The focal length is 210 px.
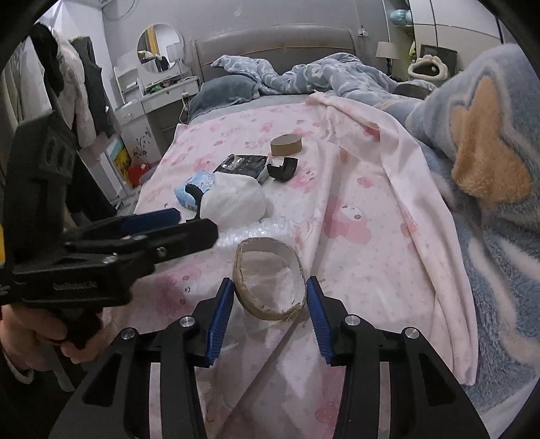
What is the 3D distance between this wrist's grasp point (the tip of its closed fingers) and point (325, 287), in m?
0.045

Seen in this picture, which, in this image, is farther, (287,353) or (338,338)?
(287,353)

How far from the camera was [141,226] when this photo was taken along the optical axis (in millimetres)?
160

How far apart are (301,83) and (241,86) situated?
0.315 meters

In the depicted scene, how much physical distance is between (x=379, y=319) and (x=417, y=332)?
58 mm

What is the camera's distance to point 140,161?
1.497 m

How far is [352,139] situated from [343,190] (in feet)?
0.406

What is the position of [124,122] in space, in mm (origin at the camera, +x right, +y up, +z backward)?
(-1187, 859, -1224)

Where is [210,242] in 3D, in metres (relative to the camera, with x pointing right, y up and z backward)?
(-0.034, -0.009, -0.118)

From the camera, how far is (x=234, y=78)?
0.924m

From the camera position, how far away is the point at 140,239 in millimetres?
86

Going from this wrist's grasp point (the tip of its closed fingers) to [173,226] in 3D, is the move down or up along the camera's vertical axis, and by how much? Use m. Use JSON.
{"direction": "up", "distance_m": 0.037}

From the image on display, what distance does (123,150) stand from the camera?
1.335m

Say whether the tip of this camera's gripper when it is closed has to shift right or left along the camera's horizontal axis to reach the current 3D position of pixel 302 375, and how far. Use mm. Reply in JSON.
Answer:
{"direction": "right", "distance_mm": 18}

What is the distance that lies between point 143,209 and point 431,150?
42.2cm

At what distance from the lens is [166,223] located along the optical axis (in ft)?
0.586

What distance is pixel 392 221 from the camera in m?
0.176

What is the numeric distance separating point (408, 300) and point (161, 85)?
1971 millimetres

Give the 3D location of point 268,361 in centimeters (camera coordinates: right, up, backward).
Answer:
(0.0, -8.1, -10.6)

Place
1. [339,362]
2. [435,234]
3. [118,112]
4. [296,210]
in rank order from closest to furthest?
1. [339,362]
2. [435,234]
3. [296,210]
4. [118,112]

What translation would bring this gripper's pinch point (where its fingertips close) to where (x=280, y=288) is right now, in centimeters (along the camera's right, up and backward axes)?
(0.6, -0.5, -0.8)

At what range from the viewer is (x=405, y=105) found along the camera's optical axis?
22.8cm

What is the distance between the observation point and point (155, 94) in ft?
3.907

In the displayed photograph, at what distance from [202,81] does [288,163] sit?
5.264 feet

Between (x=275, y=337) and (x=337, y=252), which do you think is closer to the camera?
(x=275, y=337)

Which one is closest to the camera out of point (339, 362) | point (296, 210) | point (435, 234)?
point (339, 362)
